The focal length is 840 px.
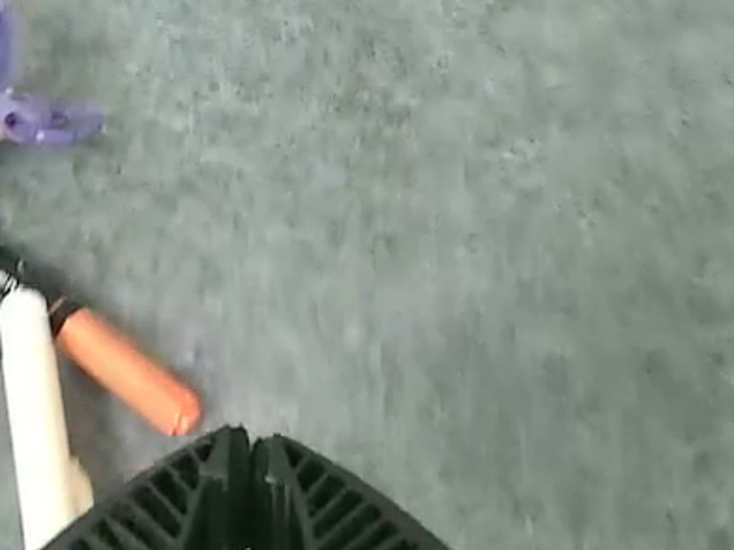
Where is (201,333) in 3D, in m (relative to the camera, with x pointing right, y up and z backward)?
(-0.046, -0.016, -0.230)

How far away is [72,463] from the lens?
0.21m

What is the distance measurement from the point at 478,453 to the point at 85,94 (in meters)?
0.15

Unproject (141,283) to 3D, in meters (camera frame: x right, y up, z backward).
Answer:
(-0.063, -0.002, -0.233)

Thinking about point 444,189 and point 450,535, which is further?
point 444,189

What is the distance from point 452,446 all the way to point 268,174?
3.71 inches

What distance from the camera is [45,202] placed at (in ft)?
0.78

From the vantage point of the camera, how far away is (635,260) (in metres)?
0.25

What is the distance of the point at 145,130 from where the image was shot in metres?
0.25

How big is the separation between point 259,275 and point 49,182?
0.07m

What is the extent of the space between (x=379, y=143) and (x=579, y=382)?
91mm

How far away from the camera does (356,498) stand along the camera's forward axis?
113 millimetres

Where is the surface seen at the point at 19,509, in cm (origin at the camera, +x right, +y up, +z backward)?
(-8.8, -6.0, -20.8)

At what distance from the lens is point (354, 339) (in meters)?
0.23

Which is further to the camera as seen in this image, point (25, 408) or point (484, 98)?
point (484, 98)

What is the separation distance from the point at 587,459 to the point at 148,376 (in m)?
0.12

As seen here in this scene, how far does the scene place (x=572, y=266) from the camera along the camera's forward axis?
0.25 meters

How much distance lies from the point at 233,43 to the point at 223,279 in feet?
0.25

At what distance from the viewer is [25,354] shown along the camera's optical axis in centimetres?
21.2

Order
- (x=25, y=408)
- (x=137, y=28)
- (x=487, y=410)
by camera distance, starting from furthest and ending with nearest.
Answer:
(x=137, y=28) → (x=487, y=410) → (x=25, y=408)

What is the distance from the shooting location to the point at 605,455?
0.758 feet

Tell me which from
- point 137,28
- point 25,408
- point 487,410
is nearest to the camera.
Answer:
point 25,408
